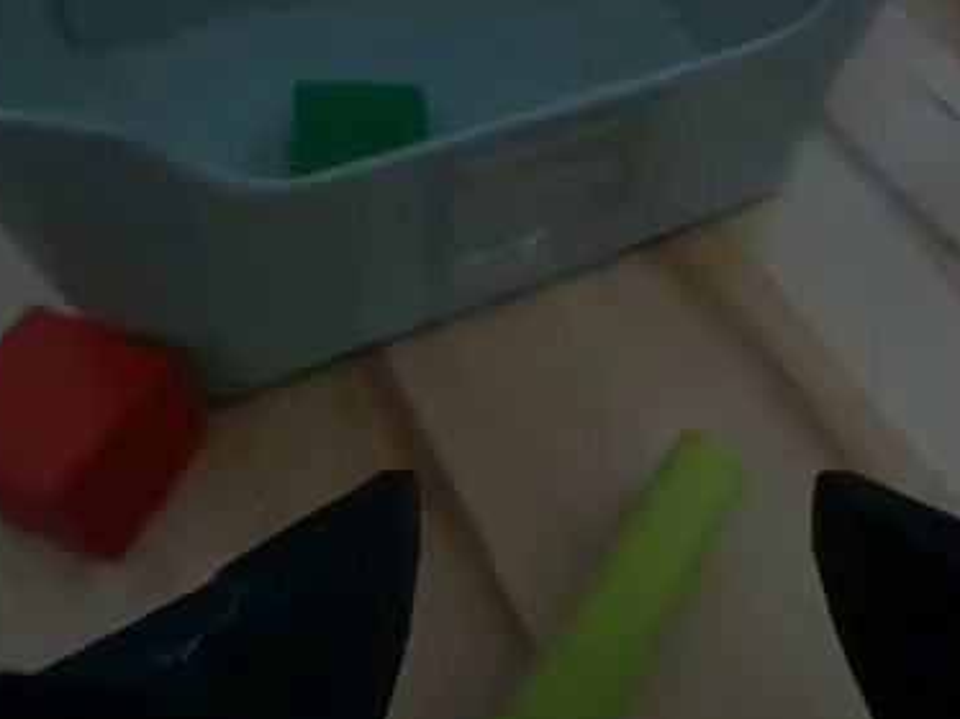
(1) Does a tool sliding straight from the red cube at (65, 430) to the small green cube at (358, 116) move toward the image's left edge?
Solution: no
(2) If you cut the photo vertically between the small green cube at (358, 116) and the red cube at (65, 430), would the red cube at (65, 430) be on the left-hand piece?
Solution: yes
